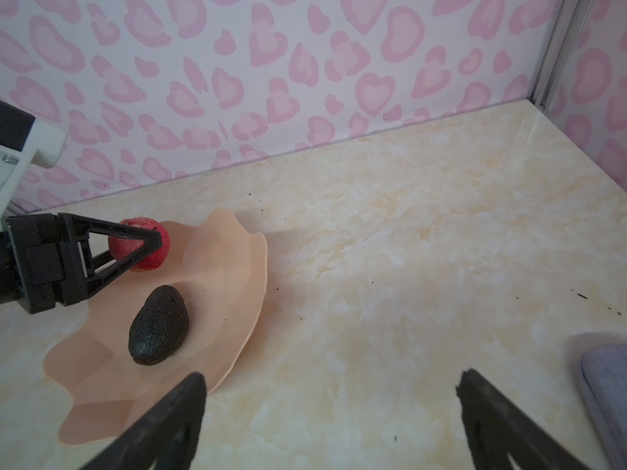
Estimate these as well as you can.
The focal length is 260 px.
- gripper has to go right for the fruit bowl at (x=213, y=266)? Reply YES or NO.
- NO.
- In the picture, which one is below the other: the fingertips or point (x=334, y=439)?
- Point (x=334, y=439).
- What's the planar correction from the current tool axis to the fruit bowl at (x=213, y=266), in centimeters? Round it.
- Left by 16 cm; down by 11 cm.
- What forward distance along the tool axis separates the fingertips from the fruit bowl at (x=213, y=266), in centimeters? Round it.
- 25 cm.
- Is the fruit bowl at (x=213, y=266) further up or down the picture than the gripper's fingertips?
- Up.
